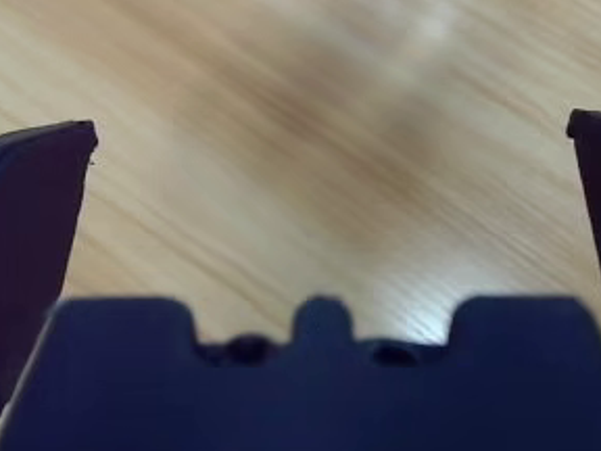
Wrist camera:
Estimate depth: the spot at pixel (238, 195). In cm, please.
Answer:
It's 31.0 cm away.
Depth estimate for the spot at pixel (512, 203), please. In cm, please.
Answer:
29.5 cm or so.
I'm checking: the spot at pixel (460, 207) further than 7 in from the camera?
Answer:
yes
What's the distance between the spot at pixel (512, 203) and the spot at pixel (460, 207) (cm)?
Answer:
Around 2.5 cm, point to point.
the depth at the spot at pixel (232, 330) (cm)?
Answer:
Close to 31.0 cm.
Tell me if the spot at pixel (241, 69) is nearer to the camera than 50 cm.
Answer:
yes
